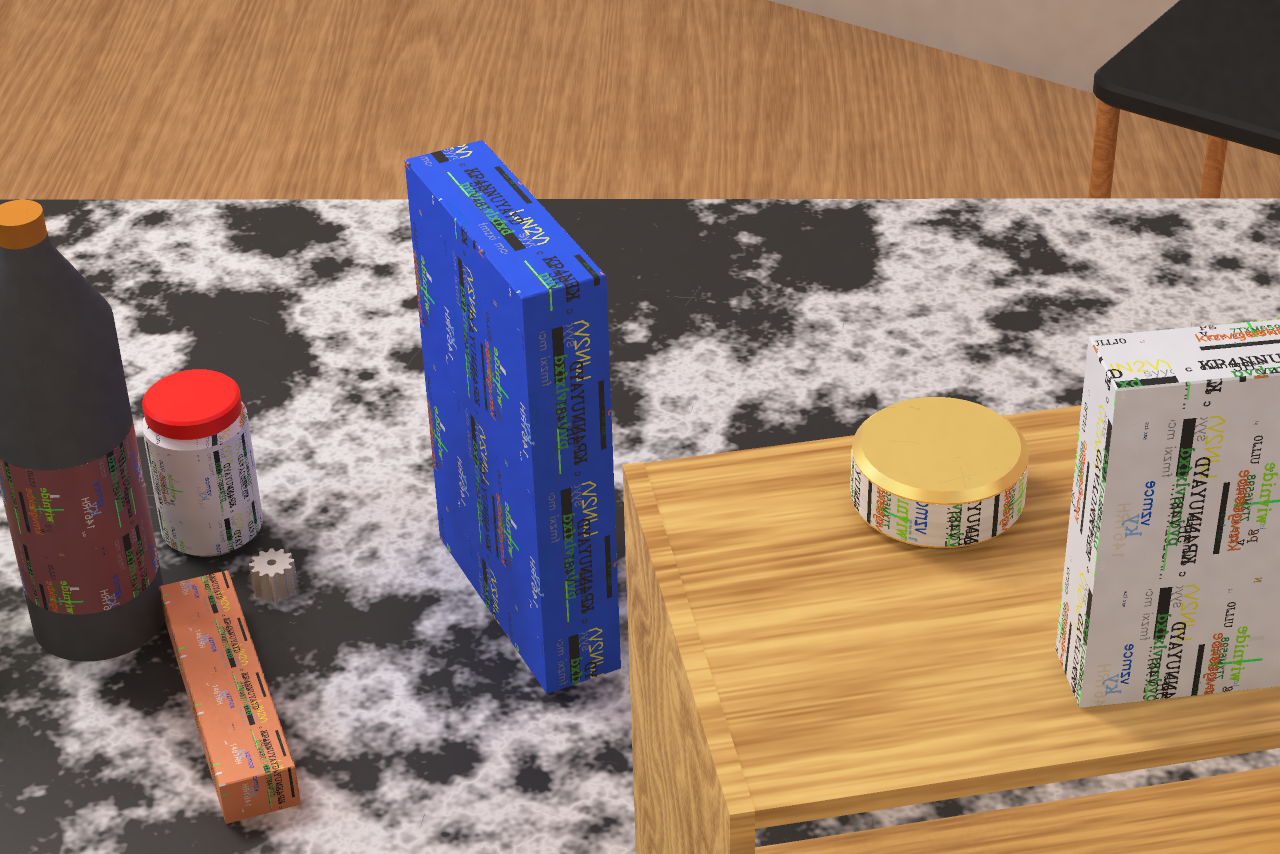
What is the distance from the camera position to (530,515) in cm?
141.6

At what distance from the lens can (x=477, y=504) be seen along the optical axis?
1.51m

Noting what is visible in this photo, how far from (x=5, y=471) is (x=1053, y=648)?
69.6cm

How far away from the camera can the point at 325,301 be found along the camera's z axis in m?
1.87

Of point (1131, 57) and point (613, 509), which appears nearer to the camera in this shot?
point (613, 509)

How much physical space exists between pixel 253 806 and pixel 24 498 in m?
0.24

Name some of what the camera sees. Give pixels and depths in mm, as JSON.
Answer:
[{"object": "box", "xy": [229, 698], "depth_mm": 1448}]

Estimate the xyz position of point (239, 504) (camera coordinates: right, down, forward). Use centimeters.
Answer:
(-27.1, 5.2, 159.3)

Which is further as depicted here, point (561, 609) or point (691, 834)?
point (561, 609)

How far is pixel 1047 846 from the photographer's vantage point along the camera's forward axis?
4.466 feet

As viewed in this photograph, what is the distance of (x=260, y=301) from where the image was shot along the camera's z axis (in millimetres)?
1871

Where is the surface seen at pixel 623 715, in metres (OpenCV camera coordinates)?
(-0.010, 0.180, 1.474)

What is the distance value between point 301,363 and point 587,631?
1.413 ft

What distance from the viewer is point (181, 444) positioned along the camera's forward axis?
1552 millimetres

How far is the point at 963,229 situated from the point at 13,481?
835mm

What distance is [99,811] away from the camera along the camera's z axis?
1.42 meters

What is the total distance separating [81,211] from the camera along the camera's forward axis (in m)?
1.99

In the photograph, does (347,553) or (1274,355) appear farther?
(347,553)
